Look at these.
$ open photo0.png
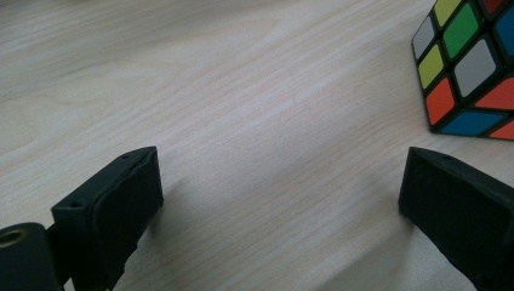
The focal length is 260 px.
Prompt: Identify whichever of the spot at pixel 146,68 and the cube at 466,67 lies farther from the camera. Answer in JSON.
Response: {"result": "spot at pixel 146,68"}

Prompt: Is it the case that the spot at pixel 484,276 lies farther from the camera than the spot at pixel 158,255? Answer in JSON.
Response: {"result": false}

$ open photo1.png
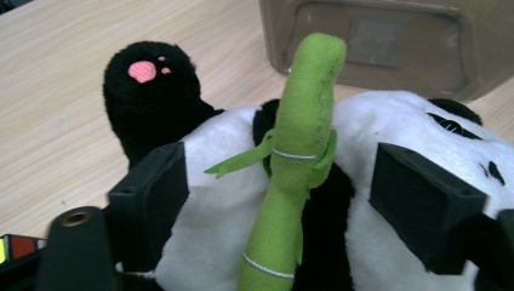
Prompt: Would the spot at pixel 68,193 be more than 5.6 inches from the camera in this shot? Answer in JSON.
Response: {"result": true}

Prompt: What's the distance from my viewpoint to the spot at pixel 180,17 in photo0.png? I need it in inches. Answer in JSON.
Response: {"result_in": 5.7}

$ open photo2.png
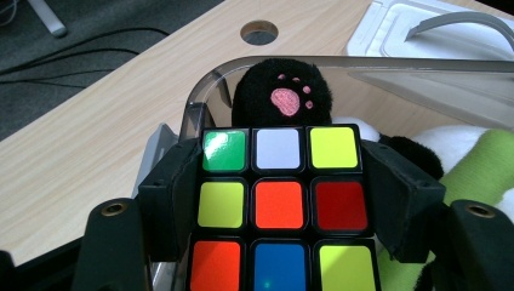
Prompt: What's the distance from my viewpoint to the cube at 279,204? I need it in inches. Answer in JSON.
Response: {"result_in": 3.4}

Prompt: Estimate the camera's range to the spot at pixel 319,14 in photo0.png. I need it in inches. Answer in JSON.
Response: {"result_in": 5.7}

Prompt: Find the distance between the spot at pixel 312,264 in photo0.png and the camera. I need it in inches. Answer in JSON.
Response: {"result_in": 3.6}

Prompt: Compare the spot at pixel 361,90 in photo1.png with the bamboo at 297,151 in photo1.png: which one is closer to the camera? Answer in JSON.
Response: {"result": "bamboo at 297,151 in photo1.png"}

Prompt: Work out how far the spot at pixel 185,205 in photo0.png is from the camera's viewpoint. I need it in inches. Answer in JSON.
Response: {"result_in": 3.9}

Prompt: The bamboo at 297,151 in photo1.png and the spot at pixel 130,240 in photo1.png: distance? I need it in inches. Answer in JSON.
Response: {"result_in": 2.1}

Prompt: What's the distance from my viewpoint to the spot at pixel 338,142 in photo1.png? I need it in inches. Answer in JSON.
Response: {"result_in": 4.7}

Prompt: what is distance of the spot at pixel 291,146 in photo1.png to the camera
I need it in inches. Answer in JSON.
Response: {"result_in": 3.3}

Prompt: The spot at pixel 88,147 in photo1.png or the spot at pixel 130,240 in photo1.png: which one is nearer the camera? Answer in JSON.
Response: {"result": "spot at pixel 130,240 in photo1.png"}

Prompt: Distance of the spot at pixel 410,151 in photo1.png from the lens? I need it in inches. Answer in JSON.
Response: {"result_in": 3.2}

